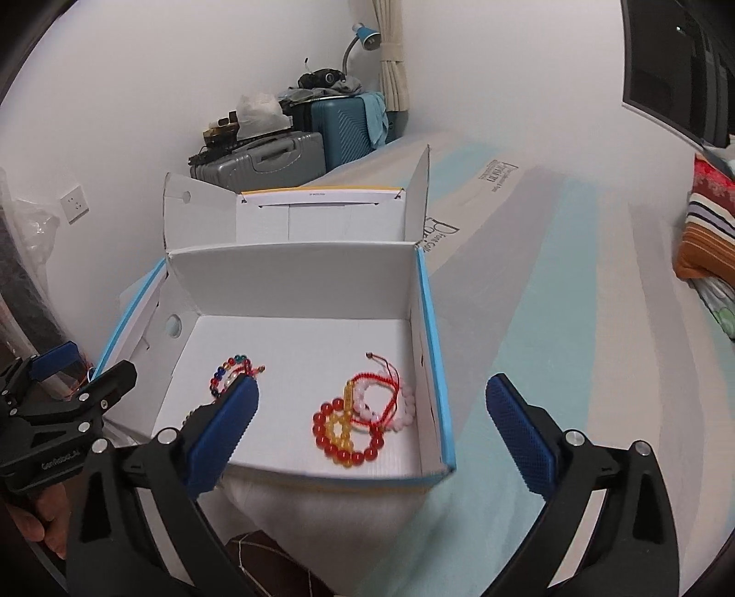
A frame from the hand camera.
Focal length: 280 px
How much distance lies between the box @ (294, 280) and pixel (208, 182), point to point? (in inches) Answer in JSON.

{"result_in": 24.3}

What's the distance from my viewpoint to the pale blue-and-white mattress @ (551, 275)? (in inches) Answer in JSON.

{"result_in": 18.5}

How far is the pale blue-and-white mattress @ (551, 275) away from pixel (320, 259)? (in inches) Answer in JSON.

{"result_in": 16.9}

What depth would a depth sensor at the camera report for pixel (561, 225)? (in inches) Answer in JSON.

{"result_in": 24.7}

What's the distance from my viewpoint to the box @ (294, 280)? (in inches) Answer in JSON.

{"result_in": 13.3}

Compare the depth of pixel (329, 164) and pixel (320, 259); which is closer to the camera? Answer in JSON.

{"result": "pixel (320, 259)"}

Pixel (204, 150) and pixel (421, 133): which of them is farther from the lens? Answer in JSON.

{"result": "pixel (421, 133)"}

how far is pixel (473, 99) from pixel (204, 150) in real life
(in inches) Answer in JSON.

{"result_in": 42.3}

